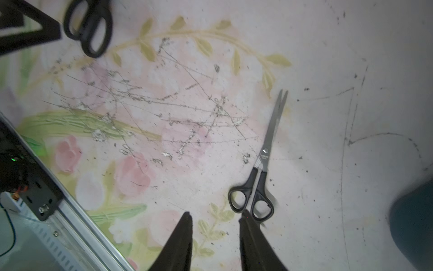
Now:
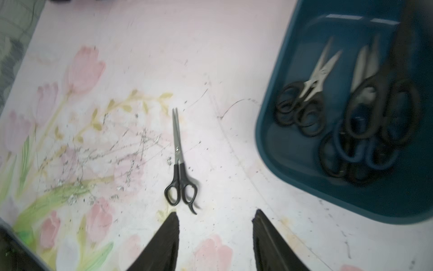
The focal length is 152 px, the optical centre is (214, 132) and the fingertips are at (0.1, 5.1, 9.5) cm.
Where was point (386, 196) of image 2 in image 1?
out of view
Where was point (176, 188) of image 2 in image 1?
[245, 195]
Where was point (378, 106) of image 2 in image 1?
out of view
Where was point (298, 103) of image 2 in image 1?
out of view
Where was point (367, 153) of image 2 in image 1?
out of view
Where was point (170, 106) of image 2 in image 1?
[278, 83]
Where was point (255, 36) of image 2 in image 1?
out of view
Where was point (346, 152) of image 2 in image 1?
out of view
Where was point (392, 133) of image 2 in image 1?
out of view
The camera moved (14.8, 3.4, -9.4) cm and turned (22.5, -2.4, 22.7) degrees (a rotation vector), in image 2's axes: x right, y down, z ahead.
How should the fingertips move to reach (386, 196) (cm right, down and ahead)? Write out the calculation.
In image 1: out of view, so can't triangulate
Estimated depth ≈ 15.4 cm
Right of the camera ≈ 17.5 cm
Down from the camera ≈ 6.1 cm
Offset = (right, down, depth) − fingertips = (17.5, 6.1, 15.4) − (0.1, 5.1, 9.5) = (17.4, 1.0, 5.9) cm
Would closing now pinch that exact spot? no
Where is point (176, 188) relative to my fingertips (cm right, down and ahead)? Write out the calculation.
In image 1: (245, 195)
Lens distortion: small
Corrected for the turn = (245, 195) rotated by (-22.5, 2.4, -22.7) degrees = (304, 257)
Parallax in x = 304 − 176 = 128 px
Pixels from centre = 304 − 214 = 90 px
Depth = (focal length × move right − pixels from centre × move ahead) / parallax = (152 × 14.8 − 90 × (-9.4)) / 128 = (2249.6 − (-846)) / 128 = 3095.6 / 128 = 24.2 cm
Right of the camera ≈ -6.1 cm
Down from the camera ≈ 8.4 cm
Offset = (right, down, depth) − fingertips = (-6.1, 8.4, 24.2) − (0.1, 5.1, 9.5) = (-6.2, 3.3, 14.7) cm
Would closing now pinch that exact spot? no
